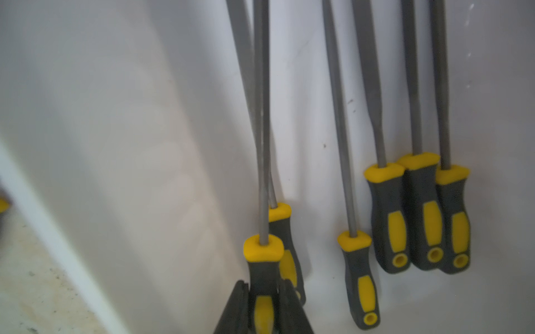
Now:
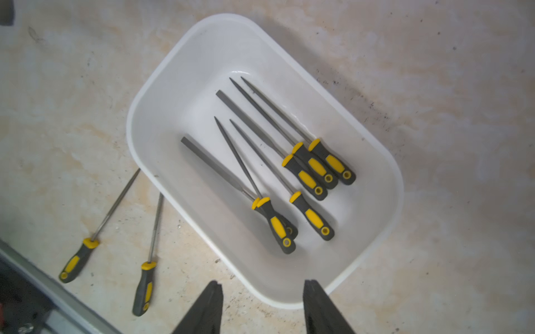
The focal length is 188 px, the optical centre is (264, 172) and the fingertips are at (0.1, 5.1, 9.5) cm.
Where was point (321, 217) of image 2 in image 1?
[376, 296]
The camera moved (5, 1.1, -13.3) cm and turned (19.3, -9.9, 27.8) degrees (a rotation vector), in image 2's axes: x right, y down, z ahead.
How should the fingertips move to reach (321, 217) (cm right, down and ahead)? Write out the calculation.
Same point in image 1: (376, 296)
Lens distortion: small
Without the rotation = (376, 296) rotated by (-19.3, 9.9, -27.8) degrees = (567, 328)
Shift in x = 567 − 321 = 246 px
Pixels from centre = 567 − 264 = 303 px
Depth = (focal length × move right − pixels from centre × move ahead) / shift = (188 × 5 − 303 × (-13.3)) / 246 = (940 − (-4029.9)) / 246 = 4969.9 / 246 = 20.2 cm
Right of the camera ≈ 6.2 cm
Down from the camera ≈ 4.5 cm
From the fingertips = (right, down, depth) − fingertips = (6.2, 4.5, 20.2) − (0.1, 5.1, 9.5) = (6.1, -0.6, 10.7) cm
If I closed now, would that point be between the fingertips? no
